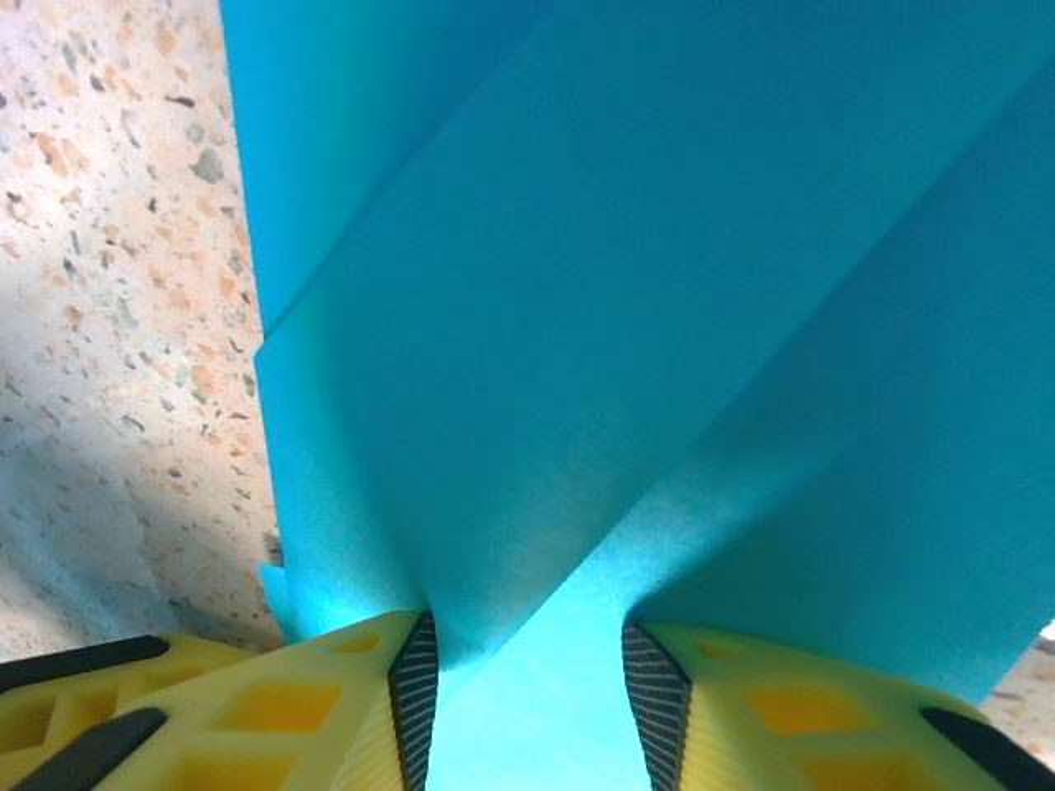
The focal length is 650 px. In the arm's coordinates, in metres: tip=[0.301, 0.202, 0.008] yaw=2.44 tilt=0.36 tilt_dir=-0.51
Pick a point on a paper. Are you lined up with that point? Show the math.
Paper: at (660, 297)
Spot straight below the gripper: (542, 634)
Gap right in the image ≈ 0.012 m
Gap up in the image ≈ 0.054 m
Image right, in the arm's axes = (cos(yaw), sin(yaw)) = (cos(2.44), sin(2.44)) = (-0.764, 0.645)
Image up, in the arm's axes = (-sin(yaw), cos(yaw)) = (-0.645, -0.764)
Move = gap right × image right + gap up × image up = 0.012 × (-0.764, 0.645) + 0.054 × (-0.645, -0.764) = (-0.044, -0.034) m
Goal = tip + move = (0.301, 0.202) + (-0.044, -0.034) = (0.257, 0.168) m
Distance to move = √((-0.044)² + (-0.034)²) = 0.056 m
Lined up (within 0.02 m)? 0.056 ≥ 0.02, so no
